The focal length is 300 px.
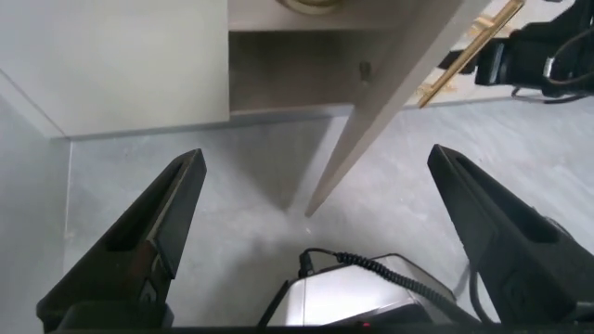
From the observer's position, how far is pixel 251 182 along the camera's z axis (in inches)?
34.38

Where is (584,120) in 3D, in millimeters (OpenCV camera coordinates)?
(1198, -210, 1249)

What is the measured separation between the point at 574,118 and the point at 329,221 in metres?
1.181

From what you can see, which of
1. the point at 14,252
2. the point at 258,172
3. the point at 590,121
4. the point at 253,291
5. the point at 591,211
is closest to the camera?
the point at 14,252

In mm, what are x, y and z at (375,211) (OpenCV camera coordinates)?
(236, 124, 910)

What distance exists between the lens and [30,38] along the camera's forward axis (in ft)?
1.500

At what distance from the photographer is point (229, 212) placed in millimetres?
825

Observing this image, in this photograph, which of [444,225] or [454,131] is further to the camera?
[454,131]

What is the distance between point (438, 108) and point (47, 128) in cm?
116.9

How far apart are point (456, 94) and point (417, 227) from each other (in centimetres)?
44.8

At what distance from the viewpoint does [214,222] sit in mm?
807

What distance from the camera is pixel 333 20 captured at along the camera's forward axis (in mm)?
597

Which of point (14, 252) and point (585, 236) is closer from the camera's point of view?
point (14, 252)

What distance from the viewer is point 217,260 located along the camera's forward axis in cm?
77.1

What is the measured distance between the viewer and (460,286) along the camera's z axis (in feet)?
2.813

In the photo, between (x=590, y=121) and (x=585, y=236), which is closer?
(x=585, y=236)

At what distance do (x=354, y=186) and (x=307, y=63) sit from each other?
15.50 inches

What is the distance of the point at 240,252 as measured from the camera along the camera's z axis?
0.789 m

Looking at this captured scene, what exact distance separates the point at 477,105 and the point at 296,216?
848 millimetres

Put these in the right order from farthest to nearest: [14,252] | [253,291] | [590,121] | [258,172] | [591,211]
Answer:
[590,121]
[591,211]
[258,172]
[253,291]
[14,252]

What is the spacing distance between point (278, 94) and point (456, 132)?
2.219 ft

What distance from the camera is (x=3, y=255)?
526 mm

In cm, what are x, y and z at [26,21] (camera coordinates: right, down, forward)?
(-39.1, -21.5, 43.3)
